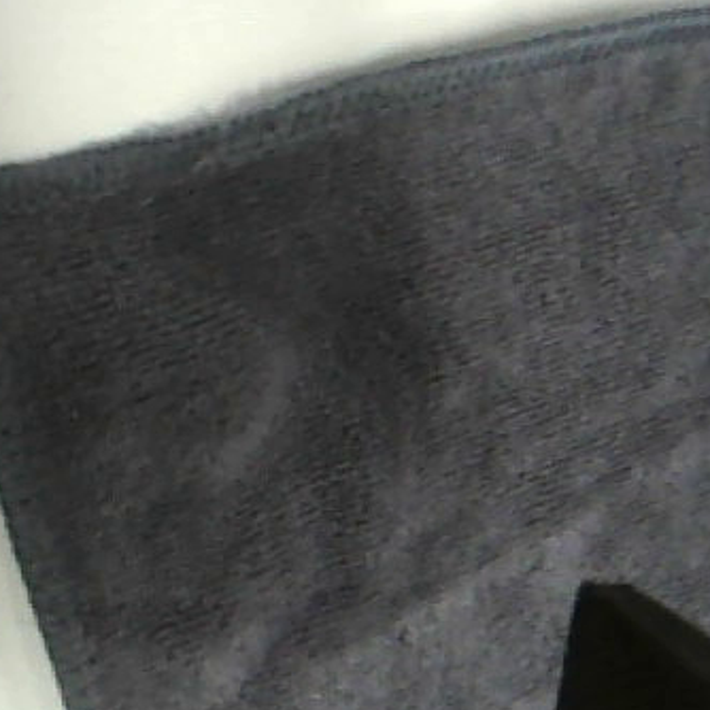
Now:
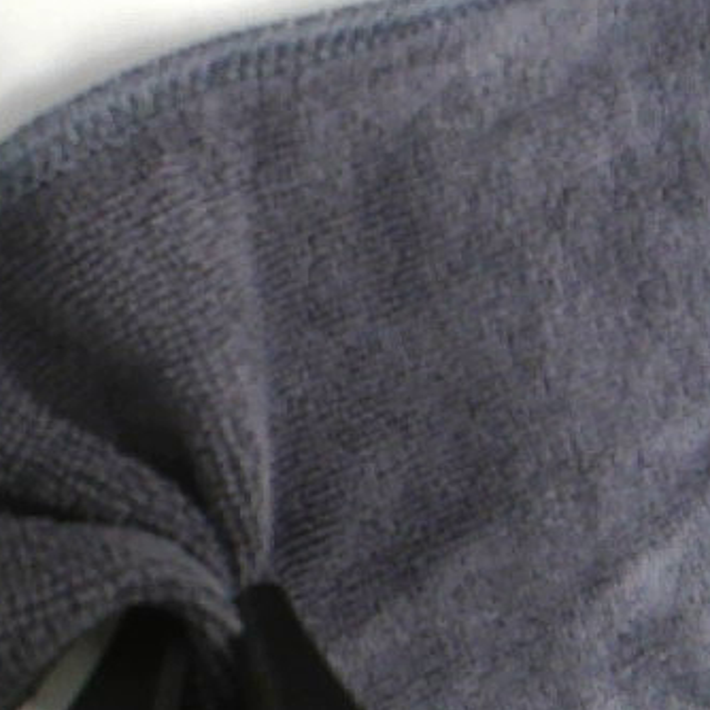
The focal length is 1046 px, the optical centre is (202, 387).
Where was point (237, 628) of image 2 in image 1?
on the gripper
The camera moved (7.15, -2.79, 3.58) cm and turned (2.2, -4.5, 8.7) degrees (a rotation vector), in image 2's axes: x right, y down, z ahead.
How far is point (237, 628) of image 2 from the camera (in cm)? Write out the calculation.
Same point in image 1: it moves with the camera, so can't triangulate
Depth by eye ≈ 10.4 cm
